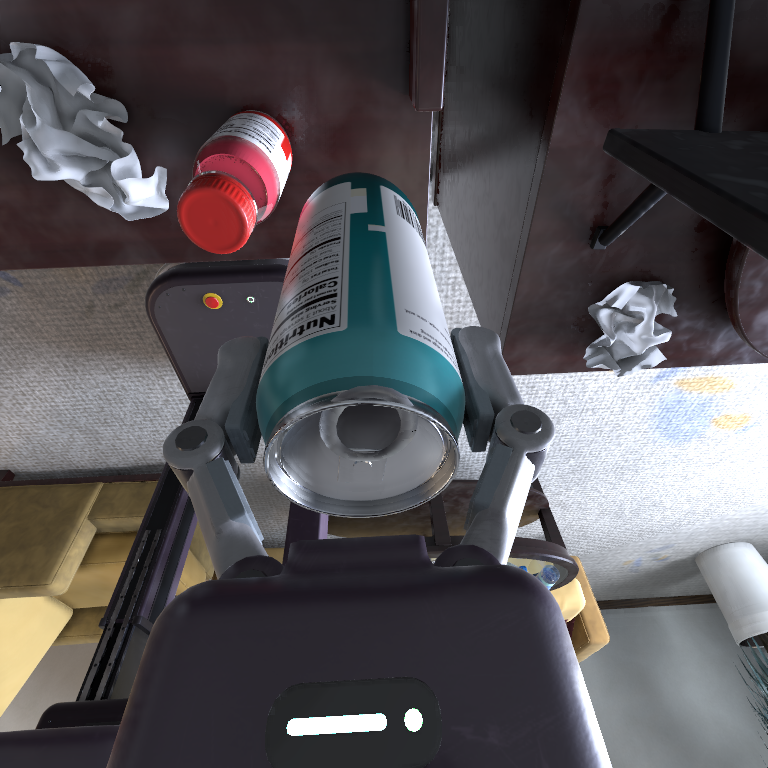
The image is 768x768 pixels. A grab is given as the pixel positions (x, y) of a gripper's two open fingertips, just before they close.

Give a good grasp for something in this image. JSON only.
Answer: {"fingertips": [[604, 276], [607, 312]]}

